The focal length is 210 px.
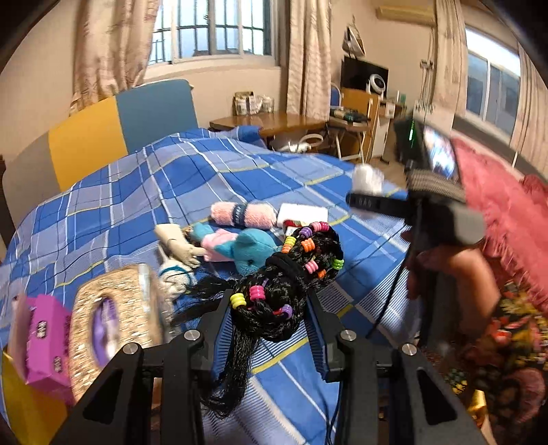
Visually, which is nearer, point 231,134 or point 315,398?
point 315,398

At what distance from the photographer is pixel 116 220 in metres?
0.49

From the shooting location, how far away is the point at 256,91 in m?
1.26

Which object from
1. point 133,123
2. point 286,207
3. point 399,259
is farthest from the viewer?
point 133,123

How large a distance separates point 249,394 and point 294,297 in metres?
0.16

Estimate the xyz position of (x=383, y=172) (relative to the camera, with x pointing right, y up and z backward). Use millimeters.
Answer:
(1188, 699, -1882)

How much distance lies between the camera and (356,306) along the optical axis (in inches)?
10.77

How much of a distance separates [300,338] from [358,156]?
2.00 meters

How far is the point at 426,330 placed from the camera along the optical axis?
0.14 m

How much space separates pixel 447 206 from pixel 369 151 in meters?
2.12

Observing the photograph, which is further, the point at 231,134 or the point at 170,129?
the point at 231,134

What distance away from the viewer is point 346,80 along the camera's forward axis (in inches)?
66.24

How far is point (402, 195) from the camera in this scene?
0.52 metres

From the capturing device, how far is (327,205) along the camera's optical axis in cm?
46.8

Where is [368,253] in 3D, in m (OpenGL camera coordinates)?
(0.179, -0.027, -0.352)

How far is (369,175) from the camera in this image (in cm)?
25.1

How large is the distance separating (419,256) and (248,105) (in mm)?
1435

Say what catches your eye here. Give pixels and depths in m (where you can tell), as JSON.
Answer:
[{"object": "magenta carton", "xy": [41, 346]}, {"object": "blue plaid bedspread", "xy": [240, 178], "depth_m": 0.543}, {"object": "teal plush", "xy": [250, 250], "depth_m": 0.292}, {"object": "glittery box", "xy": [113, 329], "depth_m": 0.142}, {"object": "black beaded braid", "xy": [284, 281], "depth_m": 0.114}]
